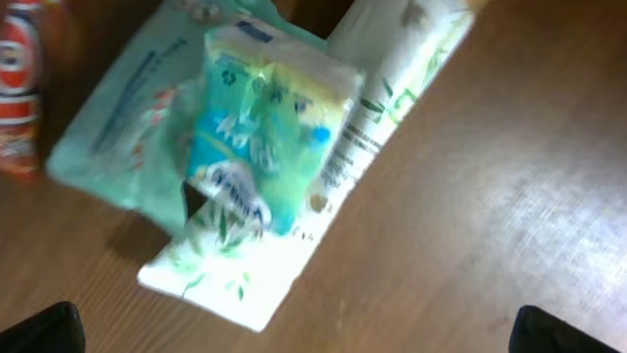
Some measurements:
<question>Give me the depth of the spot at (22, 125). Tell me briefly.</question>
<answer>The depth is 19.4 cm.</answer>
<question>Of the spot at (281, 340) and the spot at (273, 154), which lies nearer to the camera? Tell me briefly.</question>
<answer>It looks like the spot at (273, 154) is nearer.</answer>
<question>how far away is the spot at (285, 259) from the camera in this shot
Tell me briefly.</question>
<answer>I'd estimate 21.7 cm.</answer>
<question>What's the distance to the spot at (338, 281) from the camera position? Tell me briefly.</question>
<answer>The camera is 25.2 cm from the spot at (338, 281).</answer>
